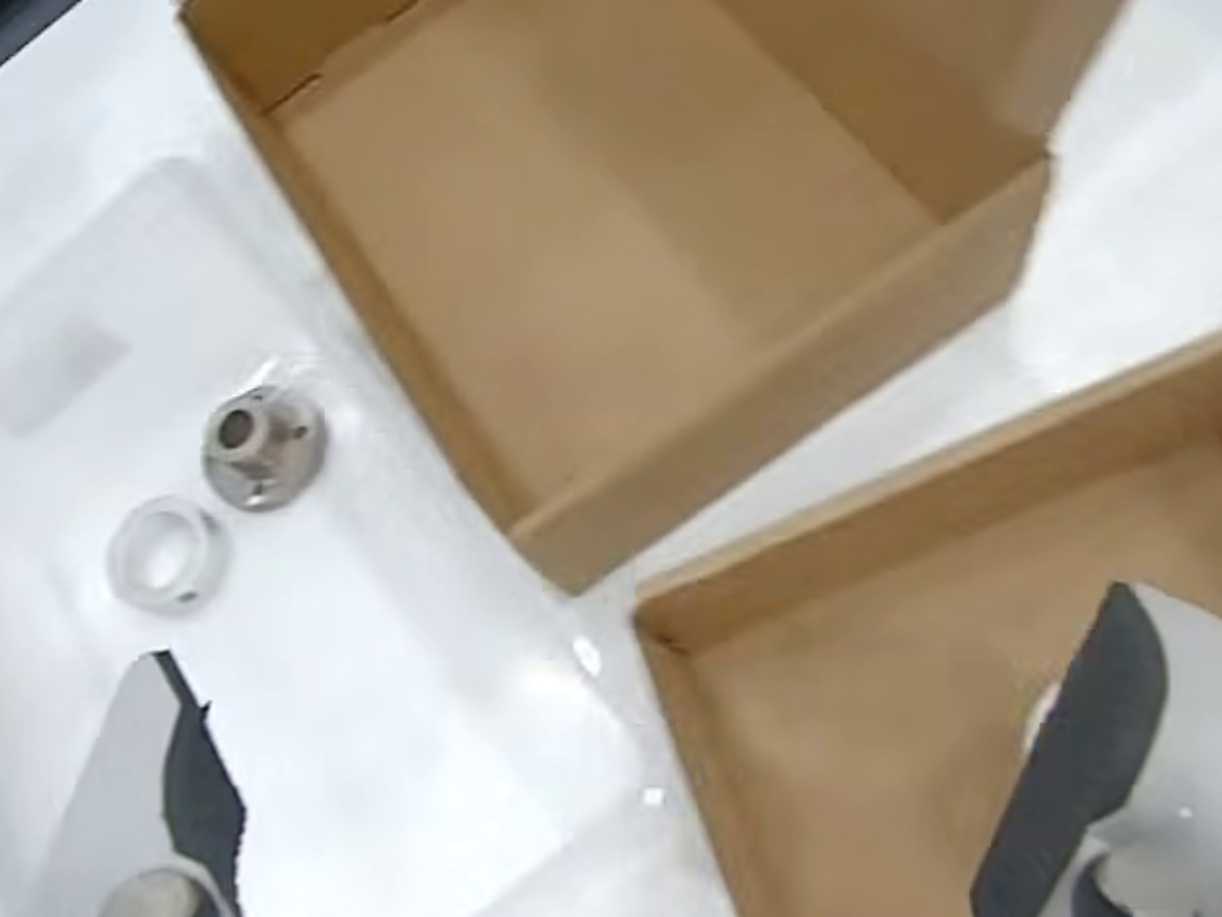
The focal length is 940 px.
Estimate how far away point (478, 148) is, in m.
0.42
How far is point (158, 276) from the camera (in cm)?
44.4
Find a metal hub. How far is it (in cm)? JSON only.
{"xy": [261, 453], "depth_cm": 38.5}
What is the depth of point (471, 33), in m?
0.45
